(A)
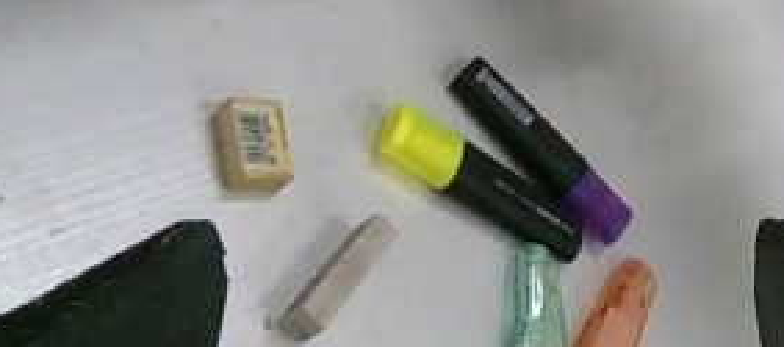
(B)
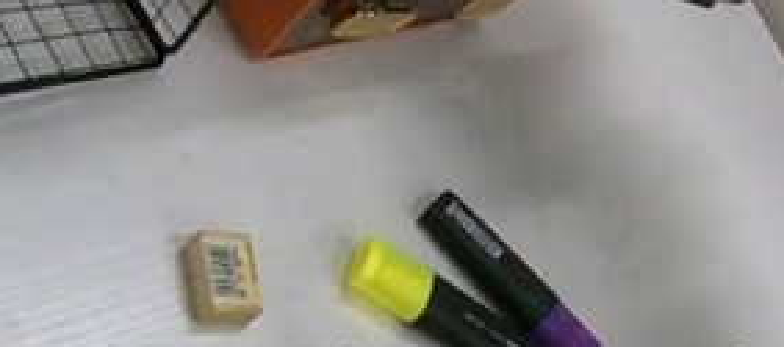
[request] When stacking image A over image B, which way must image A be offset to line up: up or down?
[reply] down
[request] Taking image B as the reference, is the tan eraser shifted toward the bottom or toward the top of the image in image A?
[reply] toward the top
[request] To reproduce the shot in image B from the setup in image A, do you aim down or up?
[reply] up
